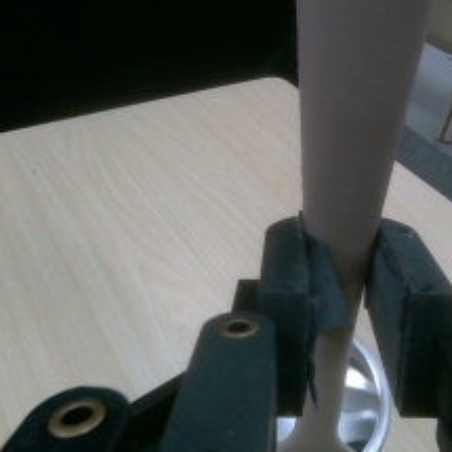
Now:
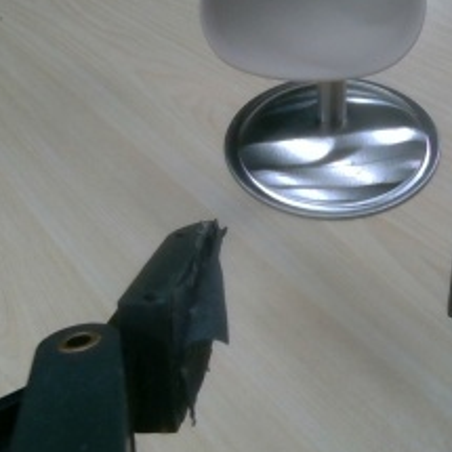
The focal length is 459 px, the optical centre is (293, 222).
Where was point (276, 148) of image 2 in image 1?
hidden
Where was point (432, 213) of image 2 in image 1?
out of view
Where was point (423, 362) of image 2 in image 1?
out of view
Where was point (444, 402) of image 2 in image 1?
out of view
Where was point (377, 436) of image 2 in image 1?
out of view
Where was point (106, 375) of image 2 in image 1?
on the gripper
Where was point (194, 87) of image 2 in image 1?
[186, 298]
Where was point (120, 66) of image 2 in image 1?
[127, 256]
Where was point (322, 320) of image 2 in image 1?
out of view
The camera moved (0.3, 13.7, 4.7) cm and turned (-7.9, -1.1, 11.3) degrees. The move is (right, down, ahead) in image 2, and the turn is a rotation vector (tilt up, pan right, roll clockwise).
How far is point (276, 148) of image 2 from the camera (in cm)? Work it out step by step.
Match in image 1: hidden, so can't triangulate
Estimated depth: about 31.0 cm
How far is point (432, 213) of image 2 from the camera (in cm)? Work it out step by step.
Match in image 1: out of view, so can't triangulate
Estimated depth: about 27.6 cm
